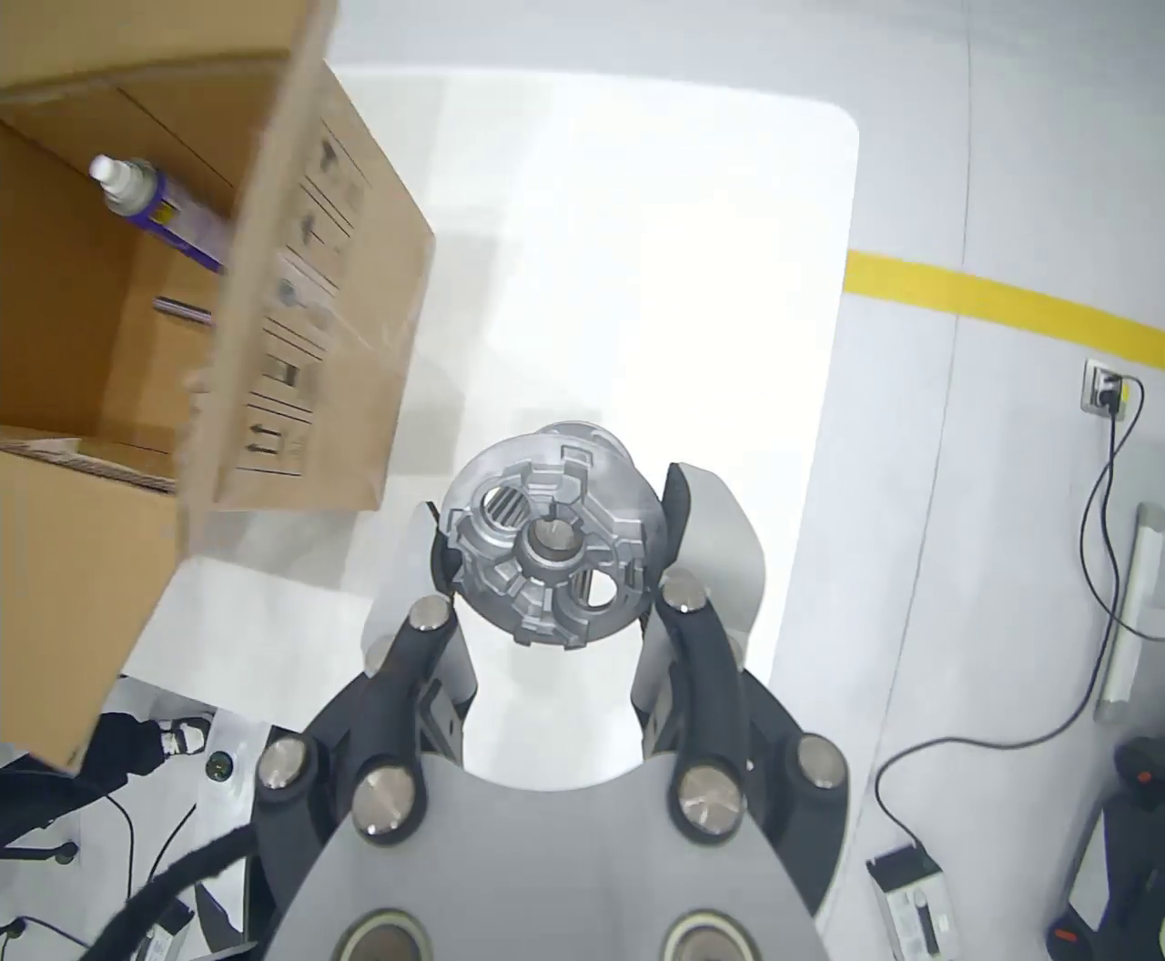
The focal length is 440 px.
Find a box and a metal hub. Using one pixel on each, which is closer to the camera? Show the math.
Box: pixel (139, 421), depth ≈ 38.4 cm
Metal hub: pixel (552, 515), depth ≈ 10.8 cm
Depths: 10.8 < 38.4
Closer to the camera: metal hub
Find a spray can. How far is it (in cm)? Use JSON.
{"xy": [139, 191], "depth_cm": 27.6}
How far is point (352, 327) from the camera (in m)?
0.285
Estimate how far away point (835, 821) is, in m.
0.061
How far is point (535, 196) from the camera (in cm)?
35.9
